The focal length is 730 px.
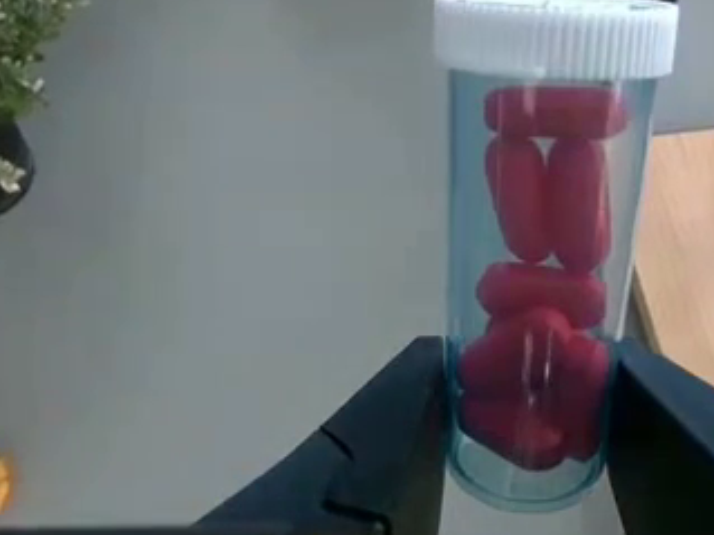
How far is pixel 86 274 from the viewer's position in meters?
0.458

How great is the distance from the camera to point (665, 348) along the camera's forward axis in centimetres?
38.4

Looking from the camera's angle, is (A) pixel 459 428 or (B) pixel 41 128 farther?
(B) pixel 41 128

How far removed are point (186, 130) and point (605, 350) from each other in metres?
0.441

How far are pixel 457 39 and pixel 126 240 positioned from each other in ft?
1.364

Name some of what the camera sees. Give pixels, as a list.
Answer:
- clear bottle (545, 245)

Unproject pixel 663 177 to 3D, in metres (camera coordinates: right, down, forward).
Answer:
(0.188, -0.055, 0.424)

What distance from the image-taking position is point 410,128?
49.2cm

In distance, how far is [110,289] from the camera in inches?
17.88

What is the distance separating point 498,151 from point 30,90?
0.343 metres

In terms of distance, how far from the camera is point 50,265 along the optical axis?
18.16 inches

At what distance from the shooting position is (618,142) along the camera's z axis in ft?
0.250

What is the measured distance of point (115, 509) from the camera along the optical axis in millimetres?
406

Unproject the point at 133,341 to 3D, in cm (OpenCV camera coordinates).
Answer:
(-12.5, 4.2, 44.1)

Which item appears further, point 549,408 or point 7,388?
point 7,388

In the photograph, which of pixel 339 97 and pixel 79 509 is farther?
pixel 339 97

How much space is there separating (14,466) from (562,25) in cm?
42.0

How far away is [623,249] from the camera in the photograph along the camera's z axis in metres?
0.085
